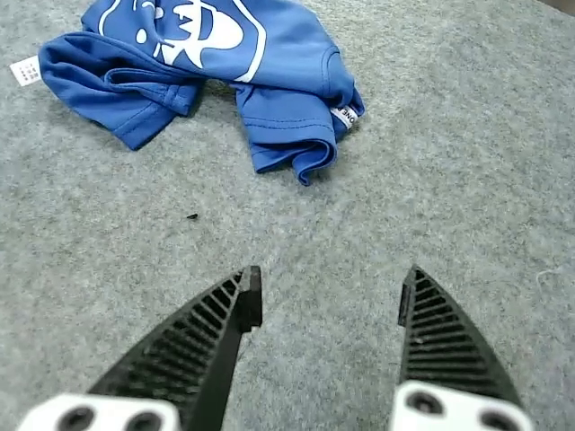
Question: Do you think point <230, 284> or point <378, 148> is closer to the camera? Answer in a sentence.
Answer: Of point <230, 284> and point <378, 148>, nearest the camera position is point <230, 284>.

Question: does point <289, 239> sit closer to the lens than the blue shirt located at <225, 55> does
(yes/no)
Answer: Yes

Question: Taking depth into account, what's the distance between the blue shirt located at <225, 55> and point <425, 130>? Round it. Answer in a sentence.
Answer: Measured point to point, the blue shirt located at <225, 55> and point <425, 130> are 6 inches apart.

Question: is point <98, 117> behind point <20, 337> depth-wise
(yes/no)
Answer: Yes

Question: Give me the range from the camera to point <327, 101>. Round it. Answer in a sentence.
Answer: In this image, the depth of point <327, 101> is roughly 12 inches.

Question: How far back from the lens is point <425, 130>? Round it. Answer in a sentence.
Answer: The camera sees point <425, 130> at a depth of 12 inches.

